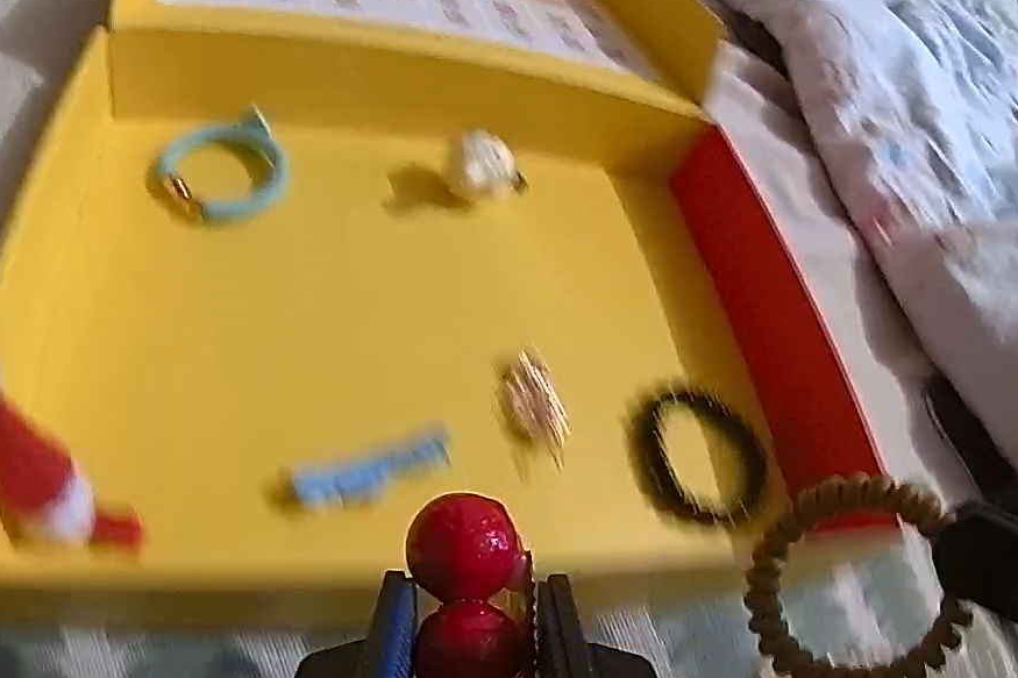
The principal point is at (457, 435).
(1) Relative to the camera, where is the white charm? Axes are x right, y down, z forward; units are cm.
Solution: (0.7, -11.3, 31.1)
